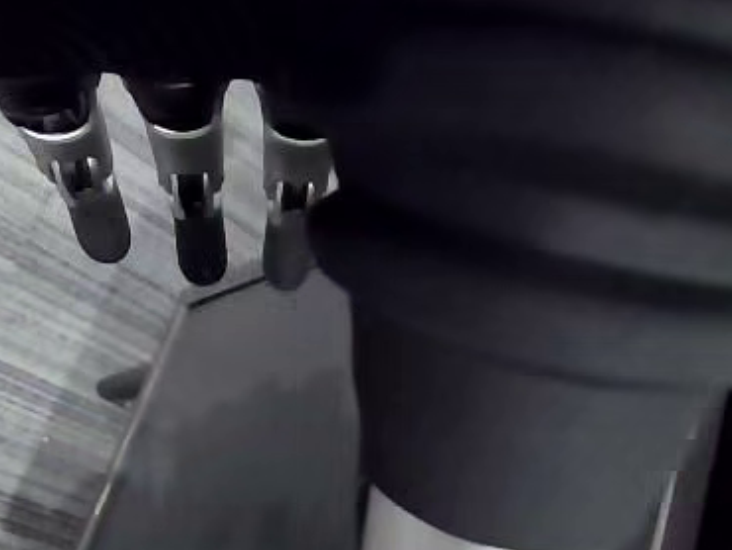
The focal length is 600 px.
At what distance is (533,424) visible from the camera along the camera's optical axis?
0.191ft

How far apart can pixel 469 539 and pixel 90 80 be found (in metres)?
0.096

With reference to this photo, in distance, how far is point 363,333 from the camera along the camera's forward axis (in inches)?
2.53

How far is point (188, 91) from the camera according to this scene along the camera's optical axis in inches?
5.30

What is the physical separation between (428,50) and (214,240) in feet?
0.515

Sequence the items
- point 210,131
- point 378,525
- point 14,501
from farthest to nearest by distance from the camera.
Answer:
point 14,501, point 210,131, point 378,525

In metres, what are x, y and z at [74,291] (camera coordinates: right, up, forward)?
(-0.292, -0.016, 0.578)

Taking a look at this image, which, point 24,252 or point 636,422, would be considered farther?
point 24,252

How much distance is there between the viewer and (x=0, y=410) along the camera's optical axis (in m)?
0.521

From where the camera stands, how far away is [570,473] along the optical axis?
0.060m

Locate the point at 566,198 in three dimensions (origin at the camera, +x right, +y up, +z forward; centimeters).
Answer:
(1.5, 0.6, 5.0)

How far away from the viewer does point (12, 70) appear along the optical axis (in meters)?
0.087

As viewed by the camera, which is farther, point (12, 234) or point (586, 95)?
point (12, 234)

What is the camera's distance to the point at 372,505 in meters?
0.071

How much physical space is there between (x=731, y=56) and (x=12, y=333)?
0.614m

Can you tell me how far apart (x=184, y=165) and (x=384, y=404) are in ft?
0.408

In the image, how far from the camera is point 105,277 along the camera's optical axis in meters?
0.600

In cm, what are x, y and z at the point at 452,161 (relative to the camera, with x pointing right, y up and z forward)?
(0.7, 0.9, 5.1)

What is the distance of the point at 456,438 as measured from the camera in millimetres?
61

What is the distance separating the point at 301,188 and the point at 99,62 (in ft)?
0.242

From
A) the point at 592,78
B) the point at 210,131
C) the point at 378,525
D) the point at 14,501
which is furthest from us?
the point at 14,501

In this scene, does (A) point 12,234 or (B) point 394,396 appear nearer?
(B) point 394,396

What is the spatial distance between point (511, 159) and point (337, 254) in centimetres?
2.0
